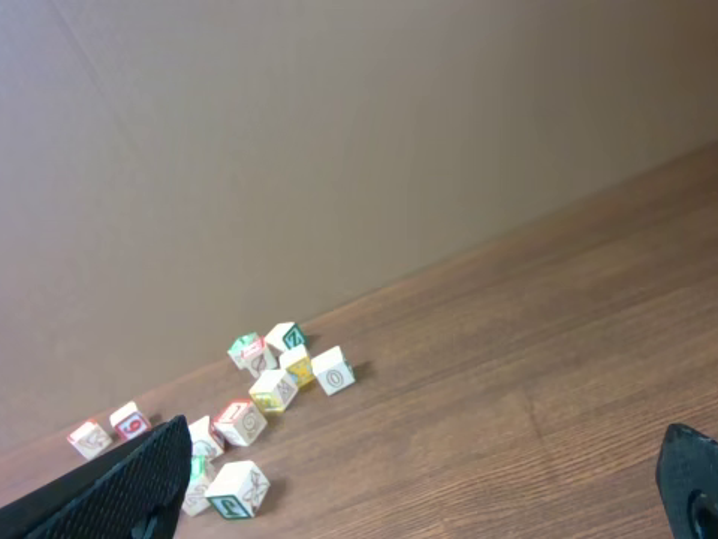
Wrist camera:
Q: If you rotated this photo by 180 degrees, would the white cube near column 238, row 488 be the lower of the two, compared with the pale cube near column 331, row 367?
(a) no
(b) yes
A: a
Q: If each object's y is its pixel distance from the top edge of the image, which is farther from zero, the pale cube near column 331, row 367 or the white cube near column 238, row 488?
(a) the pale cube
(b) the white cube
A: b
